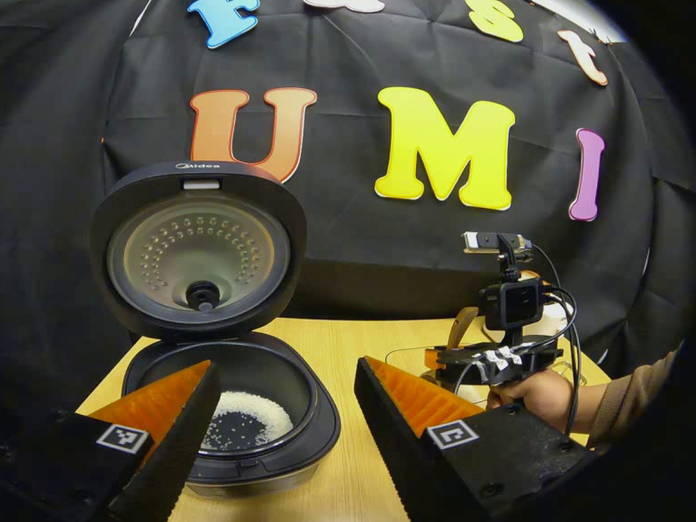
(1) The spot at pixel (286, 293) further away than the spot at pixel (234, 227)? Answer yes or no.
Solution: yes
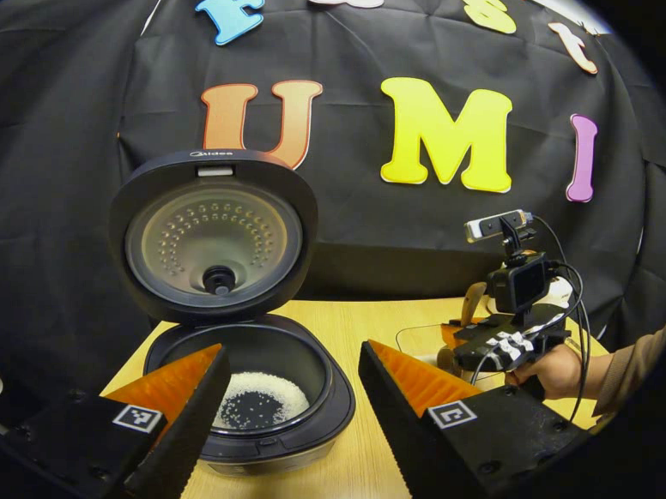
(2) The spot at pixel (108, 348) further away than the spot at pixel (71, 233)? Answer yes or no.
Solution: yes
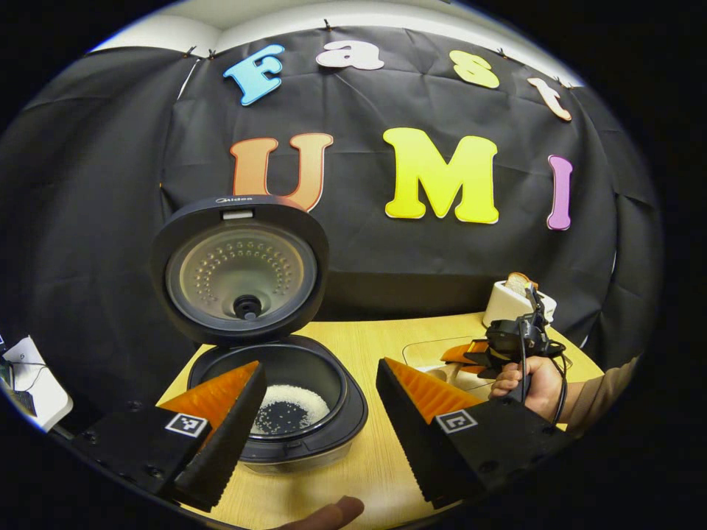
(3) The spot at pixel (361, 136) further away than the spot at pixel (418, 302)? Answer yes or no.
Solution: no
